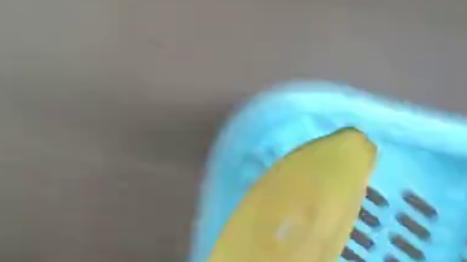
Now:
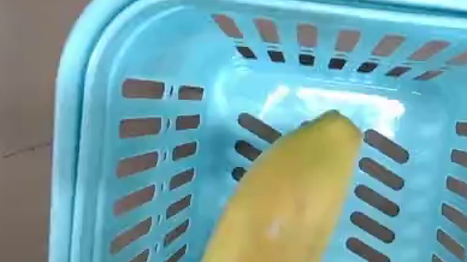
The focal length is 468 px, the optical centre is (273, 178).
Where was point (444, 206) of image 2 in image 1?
[464, 259]
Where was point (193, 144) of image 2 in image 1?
hidden
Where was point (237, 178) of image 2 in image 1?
hidden
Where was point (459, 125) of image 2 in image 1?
out of view
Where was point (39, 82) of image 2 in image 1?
[133, 122]
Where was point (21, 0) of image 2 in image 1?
[126, 53]
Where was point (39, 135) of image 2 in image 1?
[128, 165]
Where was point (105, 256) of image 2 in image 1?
out of view
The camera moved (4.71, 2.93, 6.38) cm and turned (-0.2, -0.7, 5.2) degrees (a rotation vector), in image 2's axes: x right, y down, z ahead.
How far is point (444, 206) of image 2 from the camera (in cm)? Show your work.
In image 1: (464, 259)
Lens distortion: small
With the camera's turn undone = (464, 259) rotated by (0.2, 0.7, -5.2) degrees = (477, 240)
Disparity in y = 240 - 206 = 34 px
Pixels from centre = 240 - 178 = 62 px
Depth = (focal length * move down - pixels from centre * move ahead) / disparity = (468 * 2.93 - 62 * 6.38) / 34 = (1371.24 - 395.56) / 34 = 975.68 / 34 = 28.7 cm
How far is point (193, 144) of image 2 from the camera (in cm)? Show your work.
In image 1: hidden, so can't triangulate
Depth by eye ≈ 29.4 cm
